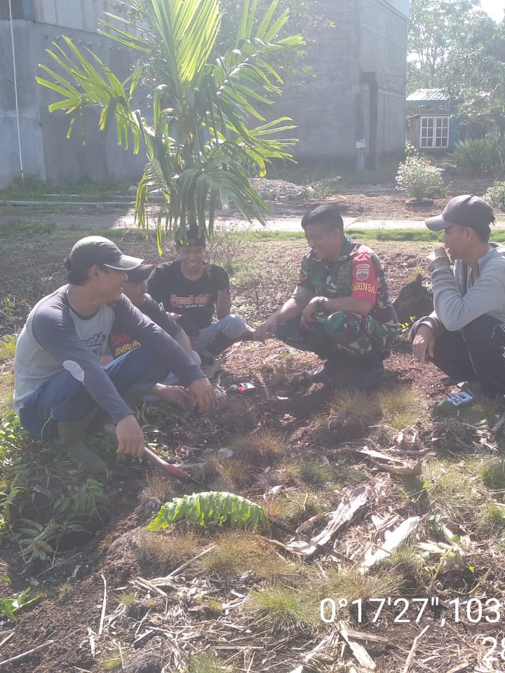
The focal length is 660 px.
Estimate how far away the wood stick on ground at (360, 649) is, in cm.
215.4
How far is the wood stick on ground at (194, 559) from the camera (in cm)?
261.4
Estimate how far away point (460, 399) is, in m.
3.955
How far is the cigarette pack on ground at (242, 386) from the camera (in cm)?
440.2
